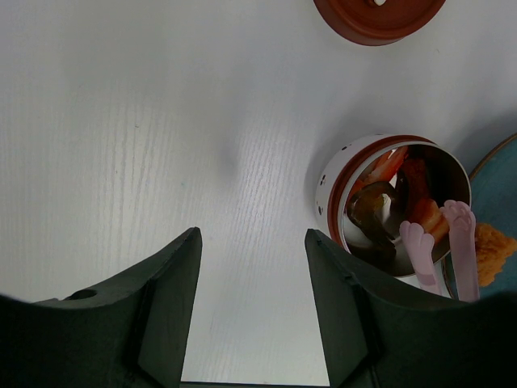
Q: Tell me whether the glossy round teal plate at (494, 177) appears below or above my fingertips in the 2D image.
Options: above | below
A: above
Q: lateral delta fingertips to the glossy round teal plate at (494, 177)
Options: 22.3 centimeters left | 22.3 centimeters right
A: 22.3 centimeters right
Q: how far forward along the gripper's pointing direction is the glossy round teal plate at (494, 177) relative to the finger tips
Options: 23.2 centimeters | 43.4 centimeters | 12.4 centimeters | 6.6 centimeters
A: 12.4 centimeters
